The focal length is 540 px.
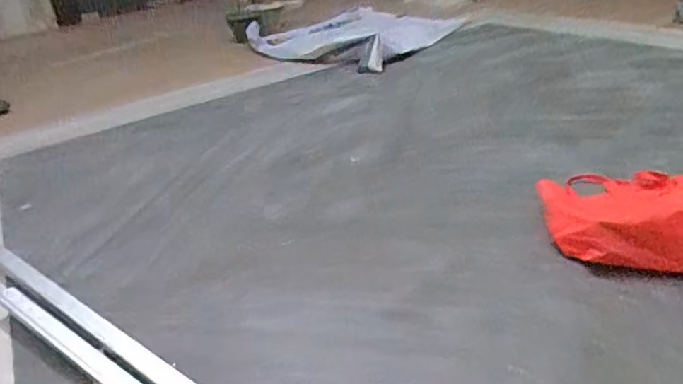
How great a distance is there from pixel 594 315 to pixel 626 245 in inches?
6.20

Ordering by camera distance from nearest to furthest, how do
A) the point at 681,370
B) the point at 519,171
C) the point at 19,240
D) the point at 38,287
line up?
the point at 681,370 < the point at 38,287 < the point at 519,171 < the point at 19,240

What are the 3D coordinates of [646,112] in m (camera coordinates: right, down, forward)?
(0.909, -0.238, 1.594)

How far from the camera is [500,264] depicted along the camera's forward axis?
111.4 cm

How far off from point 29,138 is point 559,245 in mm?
1730

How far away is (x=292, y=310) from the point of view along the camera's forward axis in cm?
102.4

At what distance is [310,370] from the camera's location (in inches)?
35.72

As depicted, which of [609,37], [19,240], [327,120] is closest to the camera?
[19,240]

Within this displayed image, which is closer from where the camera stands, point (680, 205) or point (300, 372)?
point (300, 372)

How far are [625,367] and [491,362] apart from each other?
207mm

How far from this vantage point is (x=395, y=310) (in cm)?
101.0

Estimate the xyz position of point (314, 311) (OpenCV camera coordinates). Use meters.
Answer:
(-0.048, 0.220, 1.002)

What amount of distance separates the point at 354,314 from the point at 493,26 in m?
1.89

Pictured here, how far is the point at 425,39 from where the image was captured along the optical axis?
8.025 feet

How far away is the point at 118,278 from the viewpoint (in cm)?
129.2

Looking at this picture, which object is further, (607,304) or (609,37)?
(609,37)

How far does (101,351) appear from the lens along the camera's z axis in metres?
1.01

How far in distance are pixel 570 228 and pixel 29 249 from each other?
153.4 cm

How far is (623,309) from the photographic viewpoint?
0.94m

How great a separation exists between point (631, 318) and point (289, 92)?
1.41 meters

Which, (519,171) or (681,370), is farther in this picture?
(519,171)

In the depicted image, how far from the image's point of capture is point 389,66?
232.1 cm

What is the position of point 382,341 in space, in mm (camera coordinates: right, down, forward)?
(71, 259, 935)
